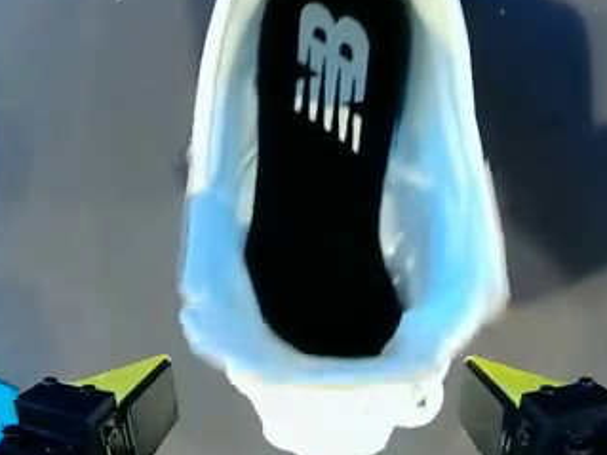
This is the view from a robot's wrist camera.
Query: Which is at less depth: pixel (31, 417) or pixel (204, 372)?
Result: Pixel (31, 417) is the nearer one.
Query: Depth reading at pixel (518, 271)? A rough figure will do.
Result: About 217 mm.
Query: Could you estimate how far pixel (149, 109) is from the camera? A rough figure will do.
Result: Looks like 207 mm.
